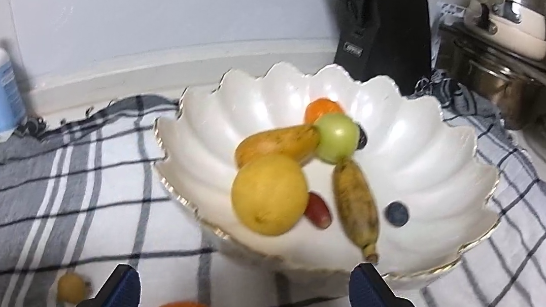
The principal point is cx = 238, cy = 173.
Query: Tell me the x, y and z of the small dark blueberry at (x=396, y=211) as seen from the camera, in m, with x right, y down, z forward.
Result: 0.123, 0.024, 0.232
